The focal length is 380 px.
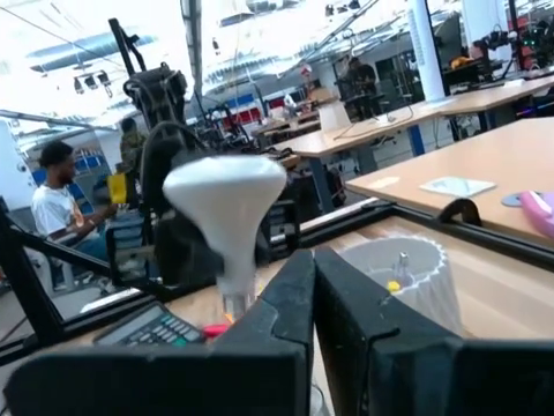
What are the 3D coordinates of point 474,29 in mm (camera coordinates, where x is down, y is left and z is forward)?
(-1803, -2002, 3752)

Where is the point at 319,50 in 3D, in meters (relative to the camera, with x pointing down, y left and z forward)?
(-2.069, -0.553, 4.908)

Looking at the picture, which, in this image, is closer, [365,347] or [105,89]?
[365,347]

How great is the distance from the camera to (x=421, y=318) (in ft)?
0.214

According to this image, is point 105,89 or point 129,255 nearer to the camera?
point 129,255

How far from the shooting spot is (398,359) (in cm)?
5.0

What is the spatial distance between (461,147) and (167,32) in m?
4.150

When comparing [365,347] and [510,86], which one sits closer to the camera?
[365,347]

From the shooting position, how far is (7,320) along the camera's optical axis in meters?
3.194

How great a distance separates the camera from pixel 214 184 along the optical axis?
245 millimetres

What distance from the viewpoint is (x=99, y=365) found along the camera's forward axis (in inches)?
1.36

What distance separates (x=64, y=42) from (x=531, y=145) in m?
4.773

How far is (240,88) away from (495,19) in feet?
9.369

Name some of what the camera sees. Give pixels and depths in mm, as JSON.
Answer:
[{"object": "table", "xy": [509, 156], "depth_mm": 954}]

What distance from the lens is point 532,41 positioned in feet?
10.656

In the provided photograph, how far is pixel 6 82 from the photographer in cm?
410.2

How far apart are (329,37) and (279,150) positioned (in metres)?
3.030

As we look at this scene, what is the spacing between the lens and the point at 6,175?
4.118 meters
